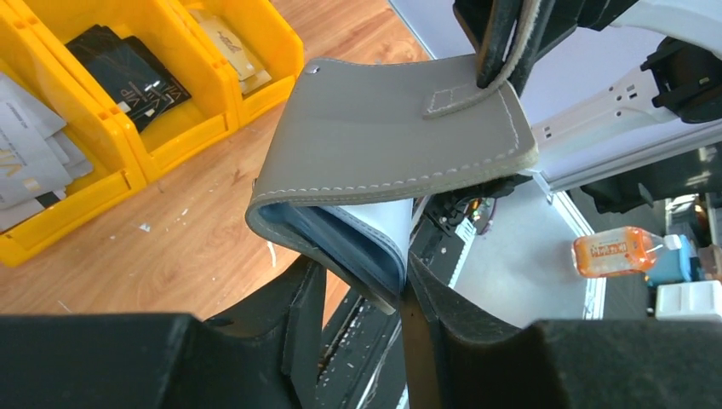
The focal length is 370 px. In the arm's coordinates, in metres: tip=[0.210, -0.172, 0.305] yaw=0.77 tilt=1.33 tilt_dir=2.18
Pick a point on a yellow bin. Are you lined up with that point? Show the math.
Yellow bin: pixel (28, 64)
Spot straight below the gripper: (204, 317)
Offset right in the picture ≈ -0.189 m
Offset up in the picture ≈ 0.184 m
Picture right, in the arm's axes = (cos(yaw), sin(yaw)) = (cos(0.77), sin(0.77)) = (0.718, 0.696)
Picture up, in the arm's axes = (-sin(yaw), cos(yaw)) = (-0.696, 0.718)
Move = offset right × picture right + offset up × picture up = -0.189 × (0.718, 0.696) + 0.184 × (-0.696, 0.718) = (-0.264, 0.001) m
Target = tip + move = (0.210, -0.172) + (-0.264, 0.001) = (-0.054, -0.171) m
Distance to move = √((-0.264)² + 0.001²) = 0.264 m
Lined up (within 0.02 m)? 0.264 ≥ 0.02, so no
